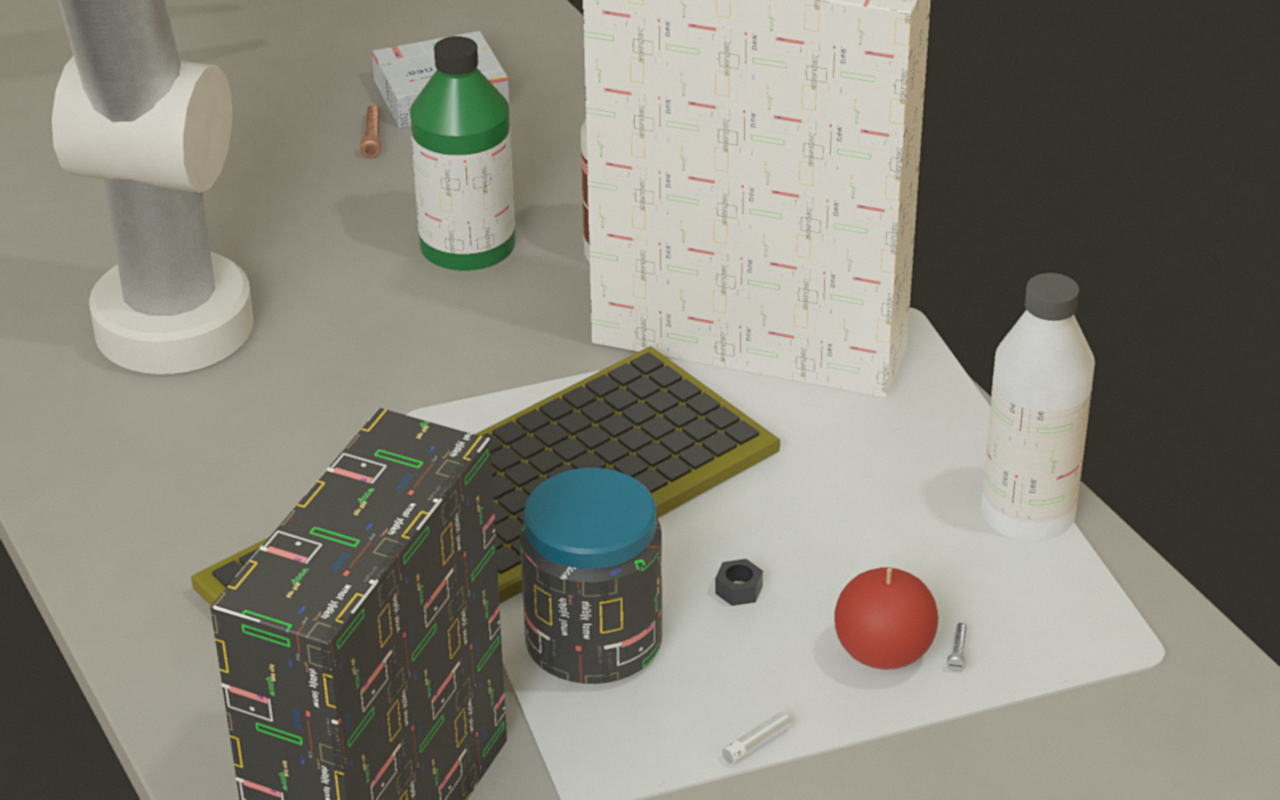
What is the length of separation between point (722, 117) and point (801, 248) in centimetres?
10.3

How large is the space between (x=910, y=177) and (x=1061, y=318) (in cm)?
17.5

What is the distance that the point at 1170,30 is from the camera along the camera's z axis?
3.782 metres

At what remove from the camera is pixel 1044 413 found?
4.990ft

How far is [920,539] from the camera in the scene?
5.200 feet

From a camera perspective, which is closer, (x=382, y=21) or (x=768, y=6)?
(x=768, y=6)

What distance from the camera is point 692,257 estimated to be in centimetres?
167.6

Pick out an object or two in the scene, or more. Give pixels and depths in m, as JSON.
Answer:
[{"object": "battery", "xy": [756, 737], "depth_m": 1.440}, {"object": "bottle", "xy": [462, 163], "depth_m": 1.763}]

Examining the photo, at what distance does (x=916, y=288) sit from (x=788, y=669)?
5.989ft

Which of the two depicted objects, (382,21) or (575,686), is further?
(382,21)

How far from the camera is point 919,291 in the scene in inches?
128.82

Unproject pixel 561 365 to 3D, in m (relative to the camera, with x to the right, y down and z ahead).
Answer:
(-0.053, -0.023, 1.731)

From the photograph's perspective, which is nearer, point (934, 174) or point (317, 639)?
point (317, 639)

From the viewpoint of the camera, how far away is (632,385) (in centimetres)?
168.1

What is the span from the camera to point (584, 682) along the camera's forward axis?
1479mm

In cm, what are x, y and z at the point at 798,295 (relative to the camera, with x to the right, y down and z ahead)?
(10.3, -6.8, 166.7)

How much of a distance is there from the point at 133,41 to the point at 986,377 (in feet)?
5.669

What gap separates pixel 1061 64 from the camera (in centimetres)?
370.8
